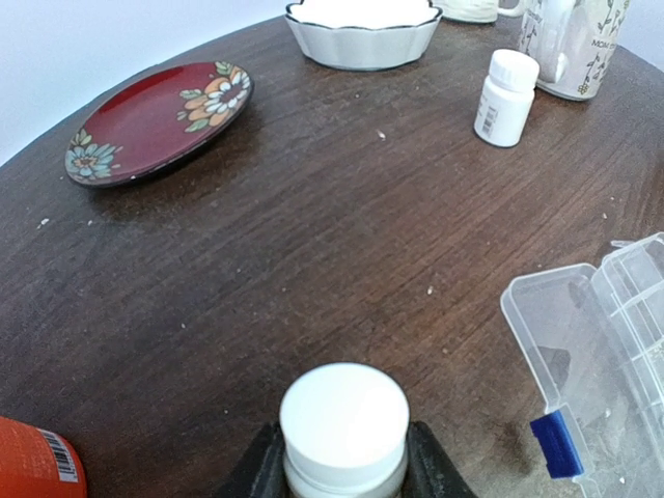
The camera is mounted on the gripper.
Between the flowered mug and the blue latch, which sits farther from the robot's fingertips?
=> the flowered mug
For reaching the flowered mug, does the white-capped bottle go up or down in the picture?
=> up
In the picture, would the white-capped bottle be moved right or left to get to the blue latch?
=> right
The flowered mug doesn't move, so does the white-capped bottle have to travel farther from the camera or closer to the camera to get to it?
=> farther
